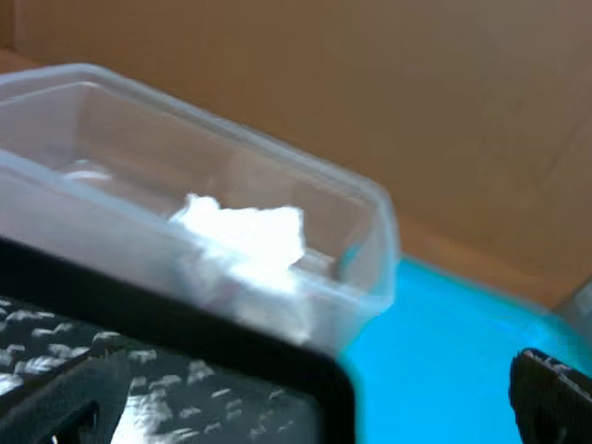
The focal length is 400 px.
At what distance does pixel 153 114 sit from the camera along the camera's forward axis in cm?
39.4

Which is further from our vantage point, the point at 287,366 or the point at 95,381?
the point at 287,366

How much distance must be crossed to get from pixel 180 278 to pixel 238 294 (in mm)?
38

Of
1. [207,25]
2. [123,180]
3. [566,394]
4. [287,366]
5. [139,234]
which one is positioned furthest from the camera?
[207,25]

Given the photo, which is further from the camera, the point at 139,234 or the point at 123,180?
the point at 123,180

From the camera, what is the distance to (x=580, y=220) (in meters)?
0.60

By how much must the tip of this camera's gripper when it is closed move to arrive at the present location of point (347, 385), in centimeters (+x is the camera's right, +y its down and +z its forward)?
(2.9, 7.6, 17.2)

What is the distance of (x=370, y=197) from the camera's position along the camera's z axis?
0.40 m

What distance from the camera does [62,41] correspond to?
1.944 feet

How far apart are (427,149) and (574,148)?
20.7 cm

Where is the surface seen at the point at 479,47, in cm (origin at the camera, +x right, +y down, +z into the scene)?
(23.7, -22.6, 50.1)

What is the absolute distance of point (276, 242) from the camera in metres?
0.39

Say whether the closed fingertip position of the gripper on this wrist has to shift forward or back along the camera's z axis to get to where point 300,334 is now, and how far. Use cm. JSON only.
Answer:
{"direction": "forward", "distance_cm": 17.6}

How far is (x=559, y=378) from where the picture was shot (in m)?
0.07

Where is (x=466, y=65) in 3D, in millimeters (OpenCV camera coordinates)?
(226, -206, 514)

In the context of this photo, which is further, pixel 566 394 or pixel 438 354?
pixel 438 354

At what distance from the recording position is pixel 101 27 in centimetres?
57.2

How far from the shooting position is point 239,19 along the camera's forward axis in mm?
534

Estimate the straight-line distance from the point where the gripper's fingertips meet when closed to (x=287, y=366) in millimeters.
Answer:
194

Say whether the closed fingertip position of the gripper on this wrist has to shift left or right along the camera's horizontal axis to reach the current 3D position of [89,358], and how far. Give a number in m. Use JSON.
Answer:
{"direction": "left", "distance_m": 0.047}

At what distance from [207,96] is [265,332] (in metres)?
0.43

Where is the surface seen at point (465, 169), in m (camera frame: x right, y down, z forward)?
(0.254, -0.078, 0.583)

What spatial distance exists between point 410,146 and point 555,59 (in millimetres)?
212

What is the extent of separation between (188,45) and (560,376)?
59.4cm

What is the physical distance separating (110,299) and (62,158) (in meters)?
0.20

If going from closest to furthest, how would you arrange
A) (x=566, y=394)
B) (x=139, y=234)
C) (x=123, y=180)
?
(x=566, y=394)
(x=139, y=234)
(x=123, y=180)

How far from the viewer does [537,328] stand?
0.47 meters
